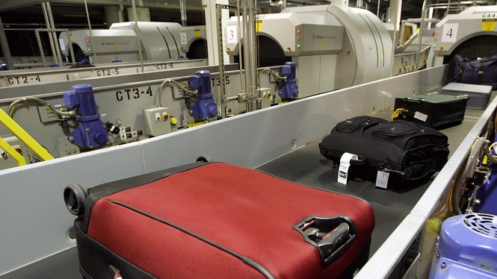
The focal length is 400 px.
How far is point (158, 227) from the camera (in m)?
0.826
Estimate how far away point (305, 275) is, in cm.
76.1
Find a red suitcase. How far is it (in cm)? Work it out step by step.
Pixel: (219, 243)
Edge pixels: (78, 234), (367, 252)
Span in the image = √((367 - 78)² + (252 - 234)²) = 290 px
Physical span ≈ 60.7 cm
Distance from the camera = focal length · physical span / span in the image = 400 · 60.7 / 290 = 83.7 cm
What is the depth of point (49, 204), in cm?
108.4
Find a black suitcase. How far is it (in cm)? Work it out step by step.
Pixel: (388, 147)
Edge pixels: (323, 138), (448, 154)
Span in the image = √((448 - 323)² + (154 - 138)²) = 126 px
Physical span ≈ 47.4 cm
Distance from the camera = focal length · physical span / span in the image = 400 · 47.4 / 126 = 150.5 cm
